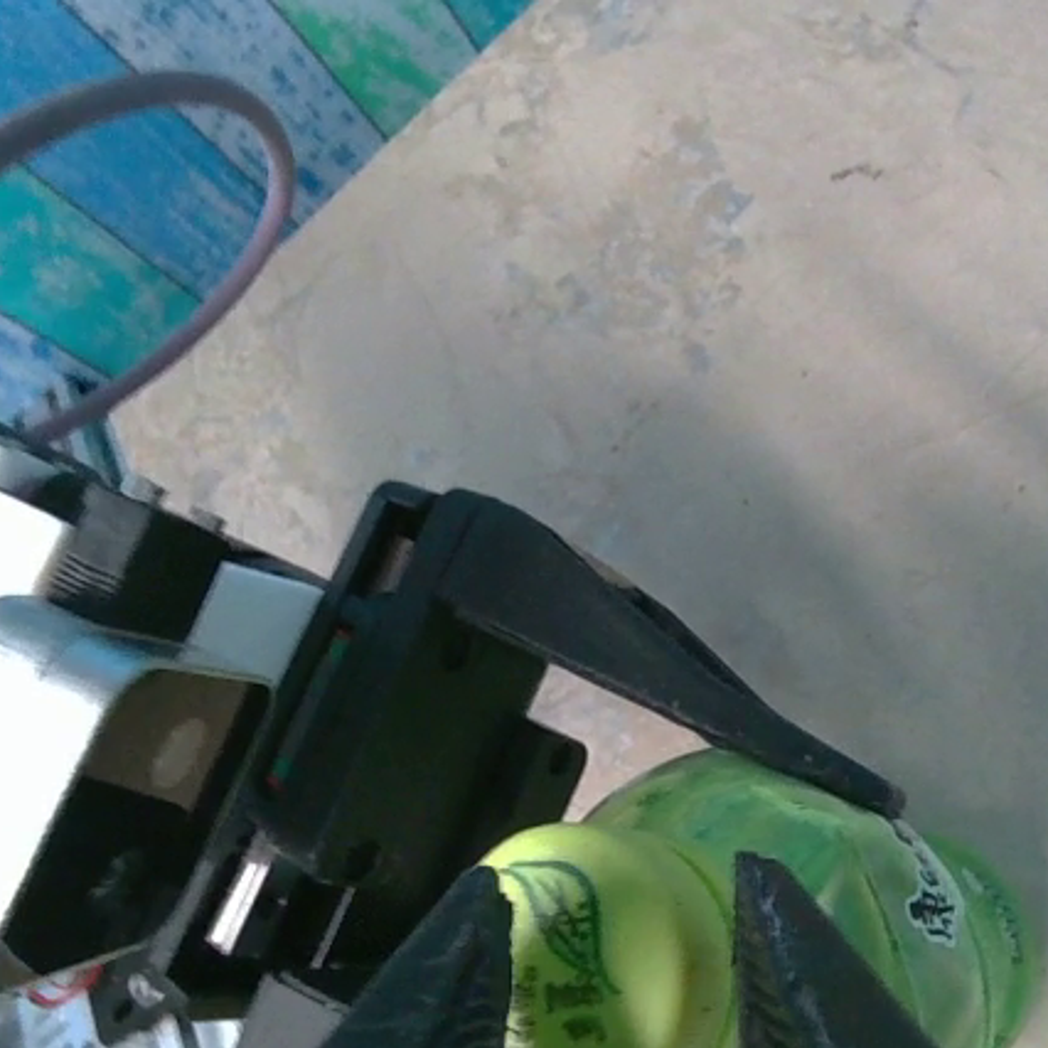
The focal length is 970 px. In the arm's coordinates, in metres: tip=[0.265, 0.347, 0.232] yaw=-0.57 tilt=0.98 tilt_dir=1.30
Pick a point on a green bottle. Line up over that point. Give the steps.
Green bottle: at (621, 896)
Going straight down, the gripper lands at: (629, 914)
Offset right in the image ≈ -0.001 m
Offset up in the image ≈ 0.002 m
Image right, in the arm's axes = (cos(yaw), sin(yaw)) = (cos(-0.57), sin(-0.57)) = (0.842, -0.540)
Image up, in the arm's axes = (-sin(yaw), cos(yaw)) = (0.540, 0.842)
Move = offset right × image right + offset up × image up = -0.001 × (0.842, -0.540) + 0.002 × (0.540, 0.842) = (0.000, 0.002) m
New position = tip + move = (0.265, 0.347) + (0.000, 0.002) = (0.265, 0.349) m
Distance to move = √(0.000² + 0.002²) = 0.002 m
Already lined up (within 0.02 m)? 0.002 < 0.02, so yes
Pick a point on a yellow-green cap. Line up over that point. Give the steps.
Yellow-green cap: at (621, 1002)
Going straight down, the gripper lands at: (629, 914)
Offset right in the image ≈ -0.001 m
Offset up in the image ≈ -0.008 m
Image right, in the arm's axes = (cos(yaw), sin(yaw)) = (cos(-0.57), sin(-0.57)) = (0.842, -0.540)
Image up, in the arm's axes = (-sin(yaw), cos(yaw)) = (0.540, 0.842)
Move = offset right × image right + offset up × image up = -0.001 × (0.842, -0.540) + (-0.008) × (0.540, 0.842) = (-0.005, -0.006) m
New position = tip + move = (0.265, 0.347) + (-0.005, -0.006) = (0.260, 0.341) m
Distance to move = √((-0.005)² + (-0.006)²) = 0.008 m
Already lined up (within 0.02 m)? 0.008 < 0.02, so yes
